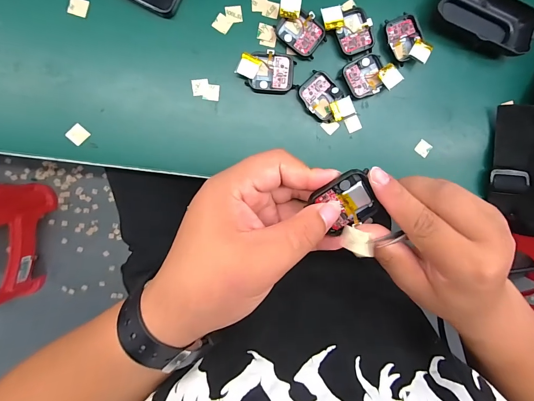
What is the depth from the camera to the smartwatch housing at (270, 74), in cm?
28.5
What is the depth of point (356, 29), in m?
0.29
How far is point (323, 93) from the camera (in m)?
0.29
